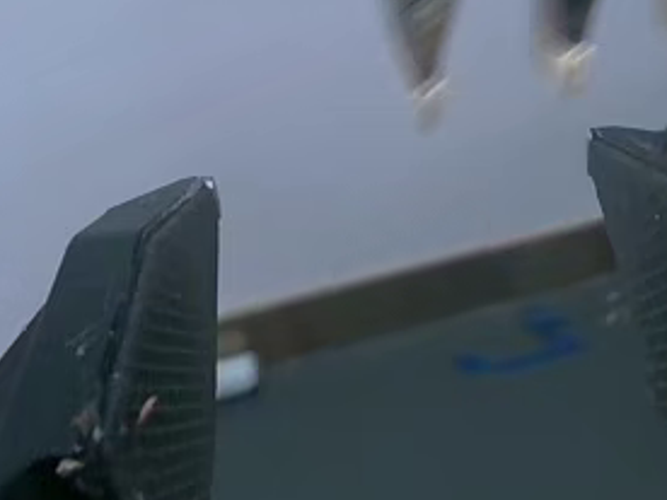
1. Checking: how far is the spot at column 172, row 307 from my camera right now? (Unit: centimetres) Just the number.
8
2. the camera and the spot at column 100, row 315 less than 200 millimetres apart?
yes
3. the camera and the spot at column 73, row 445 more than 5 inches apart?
no
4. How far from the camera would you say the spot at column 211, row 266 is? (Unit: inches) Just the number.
4
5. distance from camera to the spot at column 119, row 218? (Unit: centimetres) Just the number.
9
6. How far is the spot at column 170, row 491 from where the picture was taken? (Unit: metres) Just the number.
0.08
